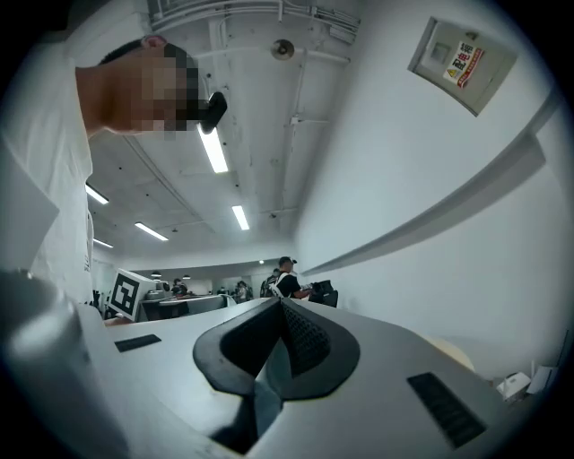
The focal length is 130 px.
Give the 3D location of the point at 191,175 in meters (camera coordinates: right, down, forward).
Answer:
(-1.922, -1.127, 2.319)

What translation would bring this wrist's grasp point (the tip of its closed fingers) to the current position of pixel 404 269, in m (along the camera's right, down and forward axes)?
(1.039, 0.287, 0.837)

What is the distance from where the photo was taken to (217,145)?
137.0 centimetres

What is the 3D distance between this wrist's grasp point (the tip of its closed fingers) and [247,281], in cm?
537.2

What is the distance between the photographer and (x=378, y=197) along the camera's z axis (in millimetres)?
1011

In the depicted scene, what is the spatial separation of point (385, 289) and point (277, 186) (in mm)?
2738

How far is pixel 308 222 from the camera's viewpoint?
9.545ft

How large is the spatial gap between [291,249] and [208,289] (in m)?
3.57

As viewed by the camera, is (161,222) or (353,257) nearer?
(353,257)

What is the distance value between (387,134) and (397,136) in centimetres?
10.9

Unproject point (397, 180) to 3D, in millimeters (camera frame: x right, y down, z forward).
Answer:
(819, -367, 797)

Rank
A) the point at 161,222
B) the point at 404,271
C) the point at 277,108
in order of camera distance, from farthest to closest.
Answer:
the point at 161,222 > the point at 277,108 > the point at 404,271

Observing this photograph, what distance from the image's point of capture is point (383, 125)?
77.3cm

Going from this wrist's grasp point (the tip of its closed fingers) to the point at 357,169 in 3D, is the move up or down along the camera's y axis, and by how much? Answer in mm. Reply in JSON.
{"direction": "up", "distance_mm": 670}

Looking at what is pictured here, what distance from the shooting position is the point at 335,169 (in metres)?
1.60

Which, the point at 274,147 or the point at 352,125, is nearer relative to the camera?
the point at 352,125

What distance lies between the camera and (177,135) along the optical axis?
152.9cm

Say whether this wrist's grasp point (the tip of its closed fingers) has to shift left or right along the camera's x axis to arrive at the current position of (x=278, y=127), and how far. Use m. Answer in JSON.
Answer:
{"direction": "left", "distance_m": 0.110}

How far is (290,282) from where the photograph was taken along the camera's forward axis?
1.95 metres

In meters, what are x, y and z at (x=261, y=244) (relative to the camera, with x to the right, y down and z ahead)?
(-0.873, 0.485, 4.728)

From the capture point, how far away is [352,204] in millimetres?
1384

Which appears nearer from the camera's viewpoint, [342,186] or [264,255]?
[342,186]

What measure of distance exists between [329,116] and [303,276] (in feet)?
13.92

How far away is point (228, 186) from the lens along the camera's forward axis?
2823 mm

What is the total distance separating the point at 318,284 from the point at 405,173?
1.69 meters

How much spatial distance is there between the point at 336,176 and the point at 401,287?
1.43m

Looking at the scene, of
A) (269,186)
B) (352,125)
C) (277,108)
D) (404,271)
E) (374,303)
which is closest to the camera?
(404,271)
